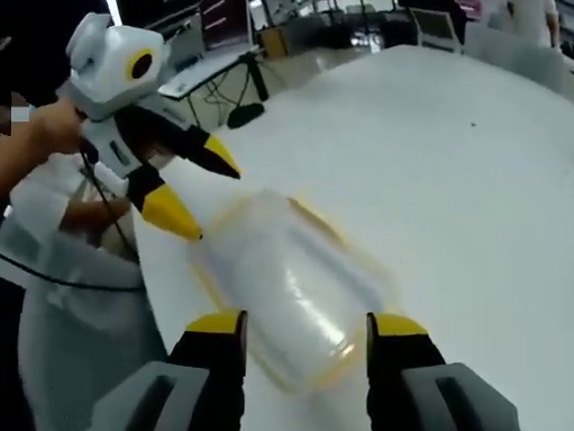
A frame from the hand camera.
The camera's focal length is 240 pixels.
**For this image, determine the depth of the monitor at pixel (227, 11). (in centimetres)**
Roughly 49.8 centimetres from the viewpoint.

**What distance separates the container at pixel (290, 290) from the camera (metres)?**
Around 0.239 metres.

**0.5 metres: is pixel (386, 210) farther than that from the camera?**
Nope

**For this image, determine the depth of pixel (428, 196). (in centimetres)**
The camera is 25.7 centimetres from pixel (428, 196).

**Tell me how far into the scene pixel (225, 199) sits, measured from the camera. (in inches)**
Somewhere near 14.4 inches.

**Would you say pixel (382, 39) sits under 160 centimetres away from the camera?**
Nope

